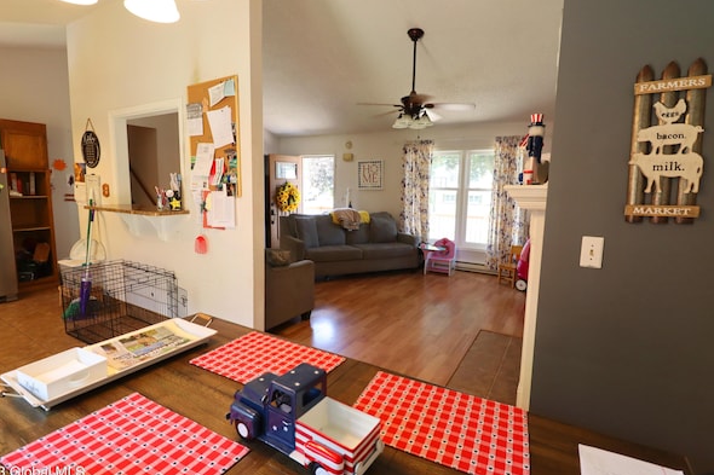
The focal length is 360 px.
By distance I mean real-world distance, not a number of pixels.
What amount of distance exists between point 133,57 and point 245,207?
5.67 ft

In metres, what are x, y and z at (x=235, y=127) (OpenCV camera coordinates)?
(-0.82, -0.74, 2.43)

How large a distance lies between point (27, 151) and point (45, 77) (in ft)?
3.57

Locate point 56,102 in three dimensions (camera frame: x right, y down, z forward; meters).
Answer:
(-3.80, -1.71, 4.51)

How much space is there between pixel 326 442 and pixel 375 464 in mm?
140

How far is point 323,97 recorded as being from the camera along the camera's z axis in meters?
5.19

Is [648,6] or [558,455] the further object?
[648,6]

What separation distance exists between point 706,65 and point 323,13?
3164 mm

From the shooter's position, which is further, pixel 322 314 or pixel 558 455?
pixel 322 314

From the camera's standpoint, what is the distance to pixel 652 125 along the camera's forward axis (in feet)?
4.00

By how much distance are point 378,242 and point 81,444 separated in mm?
5252

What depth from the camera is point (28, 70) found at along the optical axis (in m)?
4.24

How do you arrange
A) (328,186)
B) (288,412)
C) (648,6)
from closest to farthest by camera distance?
(288,412), (648,6), (328,186)

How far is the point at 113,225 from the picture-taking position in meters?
3.48

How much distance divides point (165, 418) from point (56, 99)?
212 inches

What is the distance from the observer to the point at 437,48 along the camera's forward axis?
3.72 m

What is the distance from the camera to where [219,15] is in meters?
2.42

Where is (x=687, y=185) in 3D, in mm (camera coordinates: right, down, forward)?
(1053, -166, 1187)

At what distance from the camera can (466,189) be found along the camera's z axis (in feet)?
19.4

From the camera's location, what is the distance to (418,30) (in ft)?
11.4

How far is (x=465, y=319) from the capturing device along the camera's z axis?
12.3 ft

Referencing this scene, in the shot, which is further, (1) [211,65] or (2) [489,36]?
(2) [489,36]

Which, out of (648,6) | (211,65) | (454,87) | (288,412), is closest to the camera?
(288,412)
